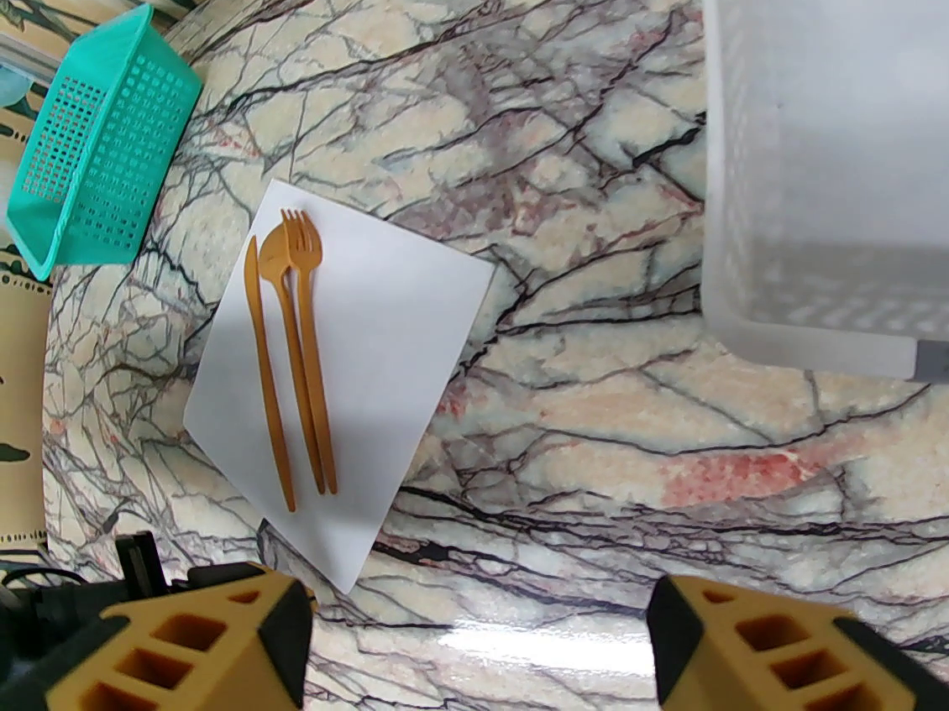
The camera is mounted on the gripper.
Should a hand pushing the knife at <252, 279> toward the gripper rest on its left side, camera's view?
Yes.
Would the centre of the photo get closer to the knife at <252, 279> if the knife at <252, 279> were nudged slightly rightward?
Yes.
